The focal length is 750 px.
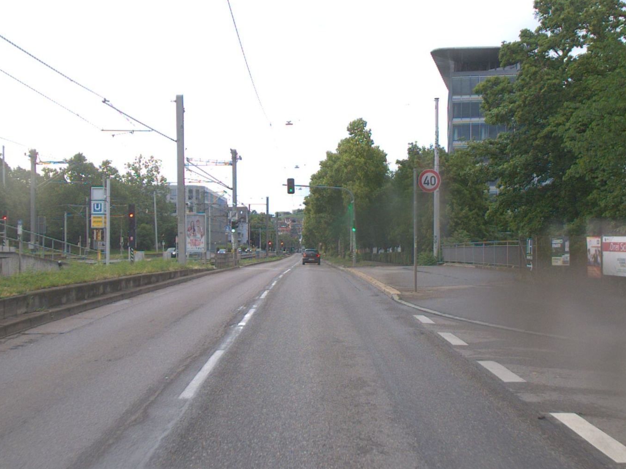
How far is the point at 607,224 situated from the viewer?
2307 cm

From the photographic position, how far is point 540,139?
2366 cm

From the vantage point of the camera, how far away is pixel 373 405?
6971 mm

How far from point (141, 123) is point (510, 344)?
80.8 ft

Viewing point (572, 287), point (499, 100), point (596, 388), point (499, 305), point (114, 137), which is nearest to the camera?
point (596, 388)

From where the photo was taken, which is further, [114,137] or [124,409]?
[114,137]

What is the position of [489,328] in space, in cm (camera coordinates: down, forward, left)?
(162, 1344, -316)

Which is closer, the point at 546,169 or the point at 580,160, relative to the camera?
the point at 580,160

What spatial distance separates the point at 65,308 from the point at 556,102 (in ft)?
57.3

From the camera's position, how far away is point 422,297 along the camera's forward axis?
63.8ft

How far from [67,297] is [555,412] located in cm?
1085

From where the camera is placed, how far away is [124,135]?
32.6 meters

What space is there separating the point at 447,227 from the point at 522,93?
29.6m

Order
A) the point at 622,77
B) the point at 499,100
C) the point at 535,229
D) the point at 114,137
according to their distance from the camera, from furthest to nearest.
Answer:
the point at 114,137
the point at 499,100
the point at 535,229
the point at 622,77

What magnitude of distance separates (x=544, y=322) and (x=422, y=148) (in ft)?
156

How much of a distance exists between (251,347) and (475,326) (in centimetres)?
521

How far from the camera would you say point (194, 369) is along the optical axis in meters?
8.74

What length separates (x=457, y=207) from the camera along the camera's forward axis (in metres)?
53.2

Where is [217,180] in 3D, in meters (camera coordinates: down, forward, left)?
(-3.73, 54.13, 6.86)

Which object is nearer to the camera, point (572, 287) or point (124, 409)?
point (124, 409)

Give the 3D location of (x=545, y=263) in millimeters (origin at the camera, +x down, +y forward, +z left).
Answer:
(925, 24399, -7611)

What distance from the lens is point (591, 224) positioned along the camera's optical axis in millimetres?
23535

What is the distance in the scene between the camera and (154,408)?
681 cm
